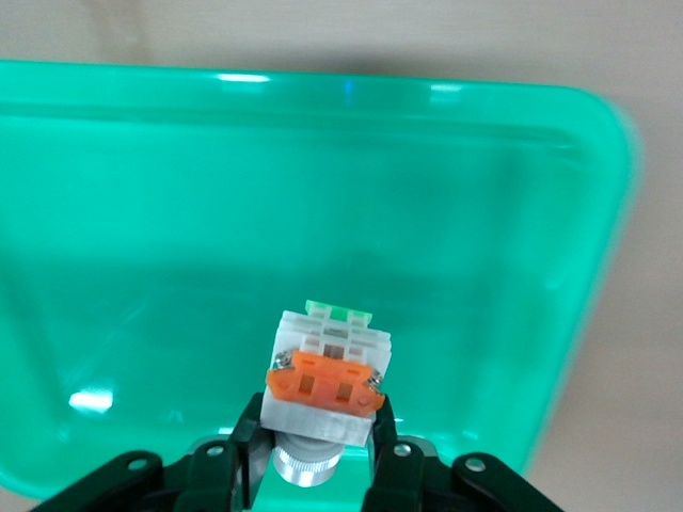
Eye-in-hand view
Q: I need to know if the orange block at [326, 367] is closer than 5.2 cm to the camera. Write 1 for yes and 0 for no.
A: 0
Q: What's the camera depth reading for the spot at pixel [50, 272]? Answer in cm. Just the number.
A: 22.4
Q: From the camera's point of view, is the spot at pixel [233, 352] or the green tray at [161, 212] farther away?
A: spot at pixel [233, 352]
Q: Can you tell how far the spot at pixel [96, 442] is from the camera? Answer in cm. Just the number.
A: 28.4
